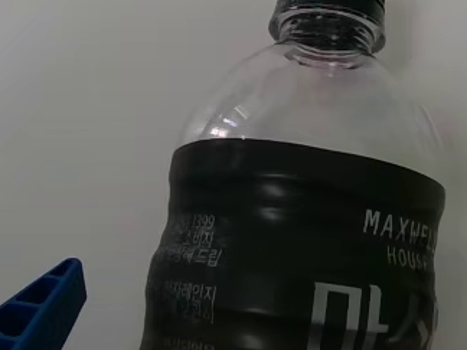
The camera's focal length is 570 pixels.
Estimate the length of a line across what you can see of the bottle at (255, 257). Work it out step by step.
True size ≈ 6.2 cm
Endpoints: (157, 248), (434, 275)
Size in the image = sqrt((434 - 157)^2 + (275 - 248)^2) = 278 px
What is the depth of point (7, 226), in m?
0.193
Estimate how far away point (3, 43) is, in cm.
21.8
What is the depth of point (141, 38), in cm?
21.0
